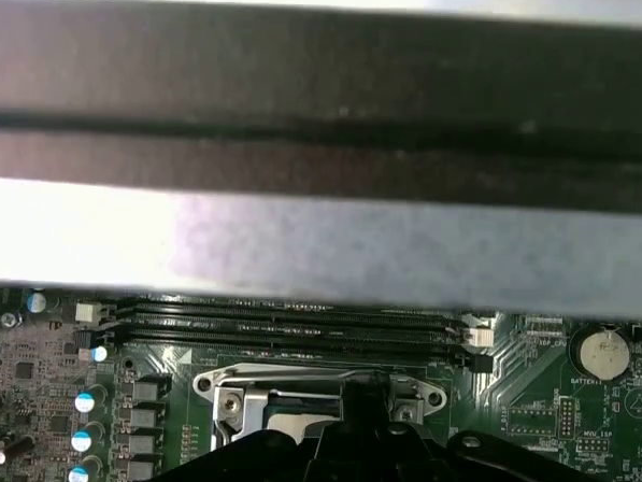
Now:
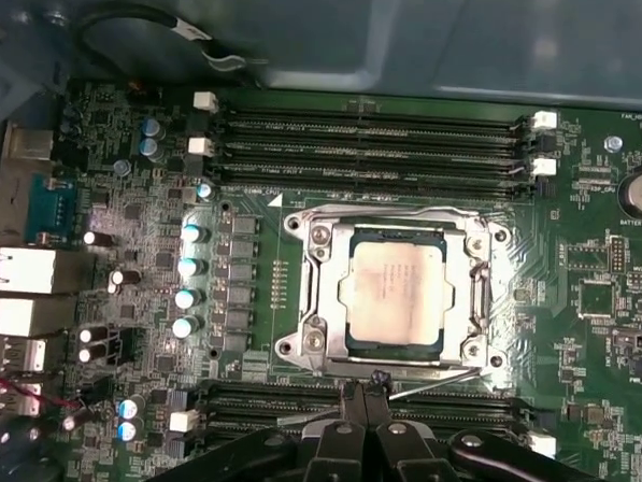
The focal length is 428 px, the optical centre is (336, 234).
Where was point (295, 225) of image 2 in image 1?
[205, 386]
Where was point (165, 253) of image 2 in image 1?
[61, 416]
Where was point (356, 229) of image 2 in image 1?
[271, 396]
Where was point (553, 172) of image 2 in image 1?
[490, 344]
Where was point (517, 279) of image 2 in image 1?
hidden
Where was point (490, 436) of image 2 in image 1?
on the gripper
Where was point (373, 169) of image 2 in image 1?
[292, 327]
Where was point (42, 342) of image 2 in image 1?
out of view
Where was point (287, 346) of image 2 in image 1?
out of view
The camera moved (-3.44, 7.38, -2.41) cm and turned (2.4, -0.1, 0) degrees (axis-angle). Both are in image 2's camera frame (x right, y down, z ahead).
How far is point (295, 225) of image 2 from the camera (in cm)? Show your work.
Same point in image 1: (205, 386)
Lens distortion: small
Corrected for the turn = (205, 386) rotated by (-2.4, 0.1, 0) degrees = (204, 406)
Shift in y = 406 - 225 = 181 px
Pixels from centre = 406 - 234 = 172 px
Depth = (focal length × move down - pixels from centre × move ahead) / shift = (428 × 7.38 - 172 × (-2.41)) / 181 = (3158.64 - (-414.52)) / 181 = 3573.16 / 181 = 19.7 cm
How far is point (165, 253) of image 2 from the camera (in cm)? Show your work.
Same point in image 1: (61, 416)
Lens distortion: small
Corrected for the turn = (61, 416) rotated by (-2.4, 0.1, 0) degrees = (57, 437)
Shift in y = 437 - 253 = 184 px
Pixels from centre = 437 - 234 = 203 px
Depth = (focal length × move down - pixels from centre × move ahead) / shift = (428 × 7.38 - 203 × (-2.41)) / 184 = (3158.64 - (-489.23)) / 184 = 3647.87 / 184 = 19.8 cm
